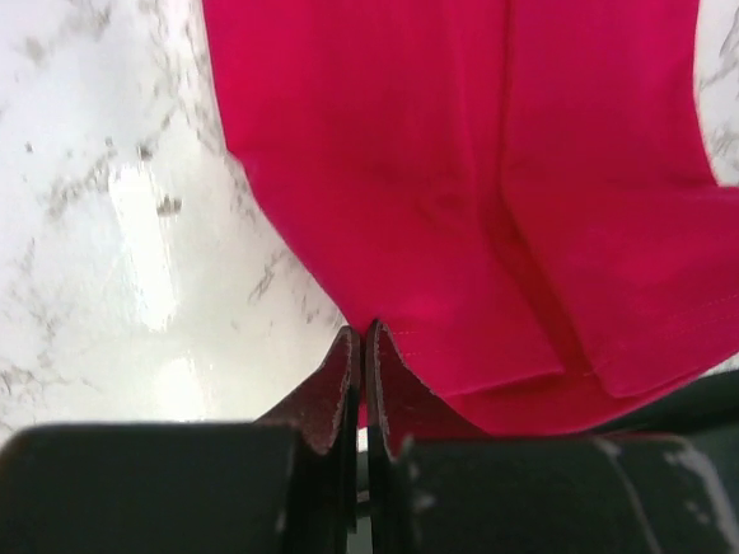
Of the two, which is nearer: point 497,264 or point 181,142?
point 181,142

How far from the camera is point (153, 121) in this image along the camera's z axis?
0.211m

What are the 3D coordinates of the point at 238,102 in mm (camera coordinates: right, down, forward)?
(-56, -75, 213)

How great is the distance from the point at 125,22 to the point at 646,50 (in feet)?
0.798

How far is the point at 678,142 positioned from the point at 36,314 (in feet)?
1.056

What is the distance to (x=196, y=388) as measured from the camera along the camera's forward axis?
239 millimetres

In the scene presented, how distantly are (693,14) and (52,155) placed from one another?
1.030ft

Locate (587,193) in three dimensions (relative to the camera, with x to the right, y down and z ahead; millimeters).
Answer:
(107, -41, 244)

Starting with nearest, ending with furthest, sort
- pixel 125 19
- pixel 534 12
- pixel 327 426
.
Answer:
pixel 327 426
pixel 125 19
pixel 534 12

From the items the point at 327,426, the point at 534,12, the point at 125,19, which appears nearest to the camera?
the point at 327,426

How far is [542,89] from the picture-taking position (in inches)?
9.34

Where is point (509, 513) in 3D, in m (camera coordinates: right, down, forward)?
(0.009, 0.015, 0.030)

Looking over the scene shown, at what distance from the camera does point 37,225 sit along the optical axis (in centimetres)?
21.0

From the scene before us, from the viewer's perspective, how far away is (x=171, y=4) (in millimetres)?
204

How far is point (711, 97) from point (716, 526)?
31.3cm

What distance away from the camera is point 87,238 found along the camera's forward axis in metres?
0.215

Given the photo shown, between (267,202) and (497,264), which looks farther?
(497,264)

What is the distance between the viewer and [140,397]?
23.4cm

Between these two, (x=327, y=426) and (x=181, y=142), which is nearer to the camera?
(x=327, y=426)

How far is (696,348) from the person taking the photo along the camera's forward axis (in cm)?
23.3

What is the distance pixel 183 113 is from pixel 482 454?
0.217m

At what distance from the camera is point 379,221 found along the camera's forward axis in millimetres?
225

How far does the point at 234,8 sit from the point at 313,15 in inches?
1.29
